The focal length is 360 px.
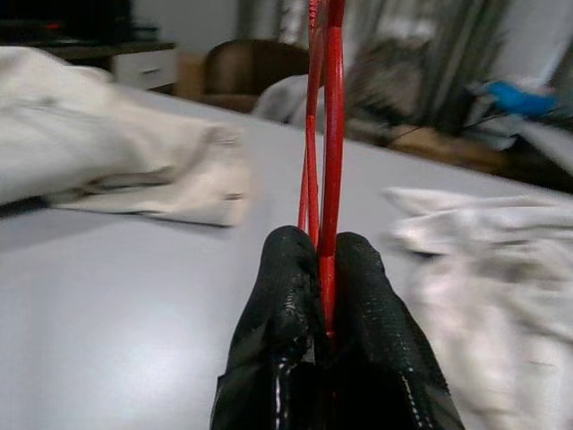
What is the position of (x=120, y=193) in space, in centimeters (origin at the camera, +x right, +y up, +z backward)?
(-18.6, 2.1, -40.6)

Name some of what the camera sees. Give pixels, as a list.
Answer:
- thin red plastic hanger [324,134]

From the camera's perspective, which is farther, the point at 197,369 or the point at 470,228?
the point at 470,228

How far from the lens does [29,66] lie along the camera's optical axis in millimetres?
370

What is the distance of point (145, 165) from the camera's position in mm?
392

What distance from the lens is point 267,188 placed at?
0.49 meters

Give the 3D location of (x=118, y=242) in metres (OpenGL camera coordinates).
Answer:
(-0.159, -0.028, -0.343)

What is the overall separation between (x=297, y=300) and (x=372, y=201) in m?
0.46

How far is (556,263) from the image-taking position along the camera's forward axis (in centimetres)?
30.2

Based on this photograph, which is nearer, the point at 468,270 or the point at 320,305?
the point at 320,305

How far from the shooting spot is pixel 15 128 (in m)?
0.33

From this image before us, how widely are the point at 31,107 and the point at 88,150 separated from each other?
65 mm

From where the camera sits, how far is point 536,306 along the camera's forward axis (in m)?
0.29

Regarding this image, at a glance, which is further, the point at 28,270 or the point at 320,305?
the point at 28,270

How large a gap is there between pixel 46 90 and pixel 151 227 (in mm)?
174

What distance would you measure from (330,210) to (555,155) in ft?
3.31

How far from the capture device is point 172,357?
0.25m

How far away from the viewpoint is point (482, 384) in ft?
0.82
